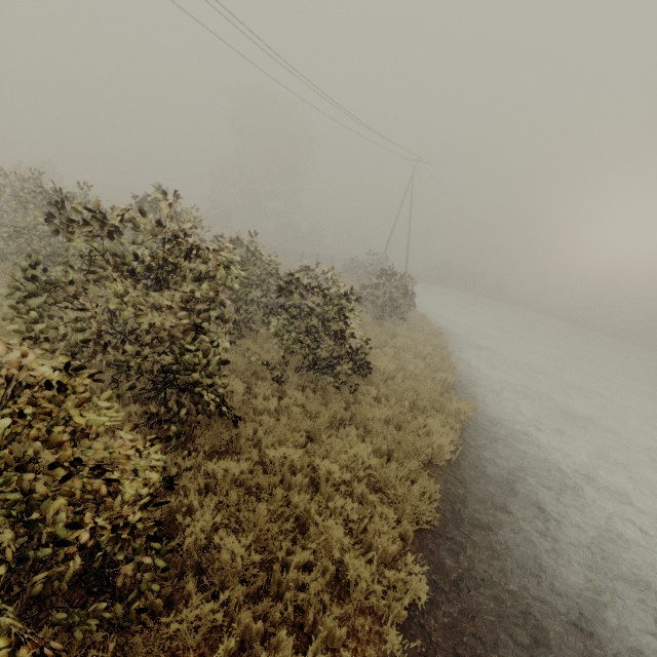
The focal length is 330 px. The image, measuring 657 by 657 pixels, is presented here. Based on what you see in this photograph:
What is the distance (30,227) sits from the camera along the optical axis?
8.84 m

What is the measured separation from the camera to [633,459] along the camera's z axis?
34.3 feet

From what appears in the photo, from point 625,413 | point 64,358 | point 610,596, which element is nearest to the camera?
point 64,358

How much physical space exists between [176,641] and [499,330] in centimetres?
2906

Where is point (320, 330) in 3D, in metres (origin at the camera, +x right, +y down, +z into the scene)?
(-0.18, 0.04, 7.61)

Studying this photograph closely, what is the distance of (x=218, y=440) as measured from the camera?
5746mm

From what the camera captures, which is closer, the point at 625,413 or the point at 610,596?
the point at 610,596

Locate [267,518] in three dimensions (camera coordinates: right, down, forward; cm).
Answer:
(-78, 244, 421)

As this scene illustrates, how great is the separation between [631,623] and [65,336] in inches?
360

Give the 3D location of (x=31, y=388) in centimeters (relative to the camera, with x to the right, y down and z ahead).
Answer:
(-228, 46, 253)

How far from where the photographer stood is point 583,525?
6.66m

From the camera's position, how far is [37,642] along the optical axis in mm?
2021

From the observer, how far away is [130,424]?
2.90m

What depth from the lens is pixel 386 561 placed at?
463 cm

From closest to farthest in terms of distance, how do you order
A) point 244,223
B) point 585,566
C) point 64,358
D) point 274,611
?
point 64,358, point 274,611, point 585,566, point 244,223

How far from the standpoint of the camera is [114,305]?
4.03 meters

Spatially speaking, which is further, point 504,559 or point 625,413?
point 625,413

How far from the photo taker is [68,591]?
326cm

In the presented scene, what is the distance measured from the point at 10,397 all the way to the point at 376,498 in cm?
485

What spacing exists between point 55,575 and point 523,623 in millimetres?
5459

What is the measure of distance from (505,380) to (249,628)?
14009 millimetres

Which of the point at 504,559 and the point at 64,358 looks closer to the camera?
the point at 64,358
